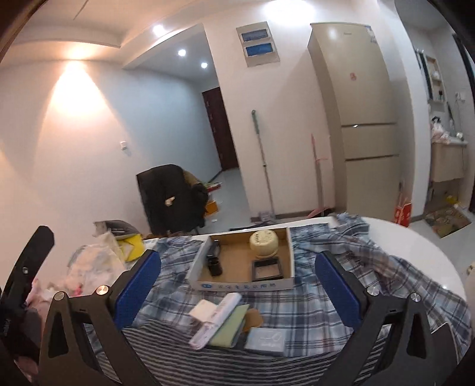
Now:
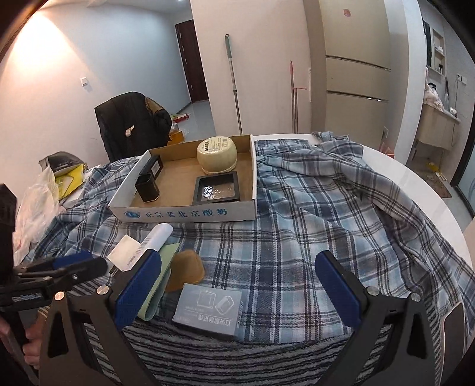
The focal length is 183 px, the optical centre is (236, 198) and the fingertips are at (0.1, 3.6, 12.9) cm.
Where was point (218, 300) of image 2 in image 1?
[272, 335]
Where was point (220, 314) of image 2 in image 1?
[274, 342]
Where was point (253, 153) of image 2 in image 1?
[290, 243]
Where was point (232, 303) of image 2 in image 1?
[280, 335]
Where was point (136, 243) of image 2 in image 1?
[213, 305]
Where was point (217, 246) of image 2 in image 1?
[269, 305]
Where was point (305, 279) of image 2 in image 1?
[323, 321]
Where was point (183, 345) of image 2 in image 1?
[251, 360]
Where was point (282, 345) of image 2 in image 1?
[310, 355]
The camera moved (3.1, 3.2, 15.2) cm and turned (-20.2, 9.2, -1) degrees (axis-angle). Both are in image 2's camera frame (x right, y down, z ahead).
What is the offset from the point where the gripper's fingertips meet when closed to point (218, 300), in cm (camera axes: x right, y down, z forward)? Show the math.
Same point in image 1: (272, 335)
Lens distortion: too large to triangulate
Depth by eye ≈ 15.7 cm
Right of the camera ≈ -1.8 cm
Down from the camera ≈ 9.9 cm
Offset = (right, down, depth) - fingertips = (-1.8, 9.9, 15.7) - (0.1, 3.6, 12.9) = (-1.9, 6.3, 2.8) cm
Between the fingers? no
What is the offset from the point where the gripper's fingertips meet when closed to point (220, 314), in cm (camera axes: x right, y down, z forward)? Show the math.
Same point in image 1: (274, 342)
Lens distortion: too large to triangulate
Depth by eye ≈ 14.6 cm
Right of the camera ≈ -1.5 cm
Down from the camera ≈ 10.9 cm
Offset = (right, down, depth) - fingertips = (-1.5, 10.9, 14.6) - (0.1, 3.6, 12.9) = (-1.6, 7.3, 1.7) cm
Between the fingers? no
